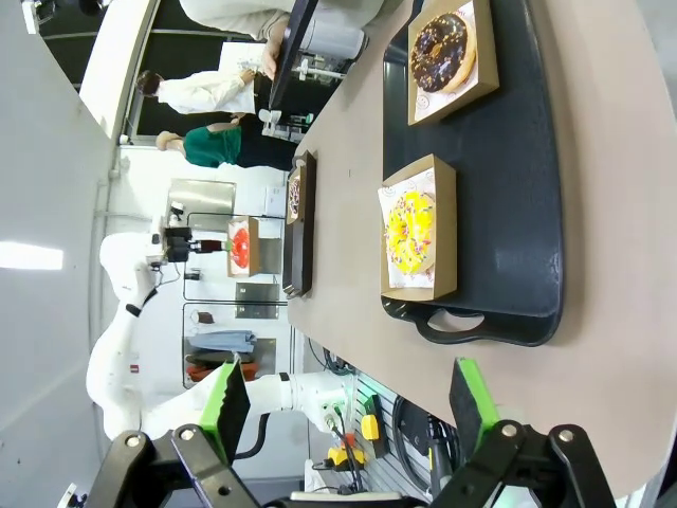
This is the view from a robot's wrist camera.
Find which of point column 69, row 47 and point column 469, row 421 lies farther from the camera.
point column 69, row 47
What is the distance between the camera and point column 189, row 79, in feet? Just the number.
7.3
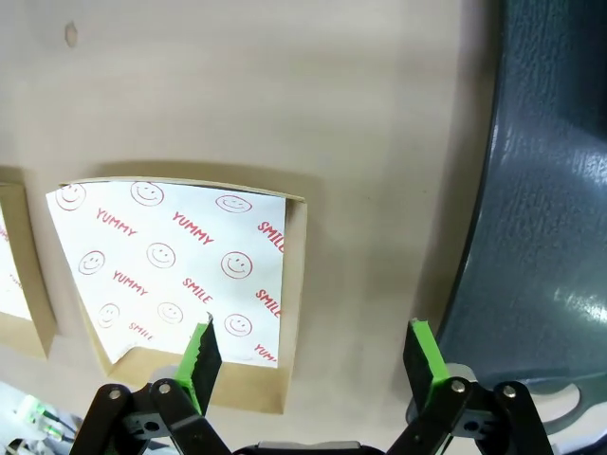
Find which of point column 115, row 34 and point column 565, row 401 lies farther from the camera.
point column 565, row 401
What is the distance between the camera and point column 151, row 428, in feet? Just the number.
0.3
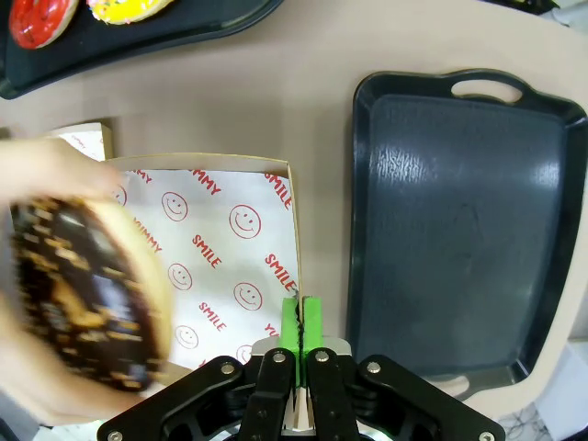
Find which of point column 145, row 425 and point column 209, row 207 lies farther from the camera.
point column 209, row 207
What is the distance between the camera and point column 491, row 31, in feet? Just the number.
0.9
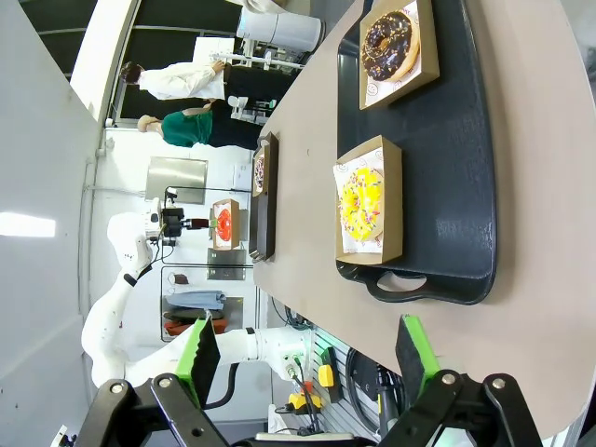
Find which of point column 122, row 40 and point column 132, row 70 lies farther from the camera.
point column 122, row 40
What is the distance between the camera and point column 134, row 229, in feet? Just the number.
3.1
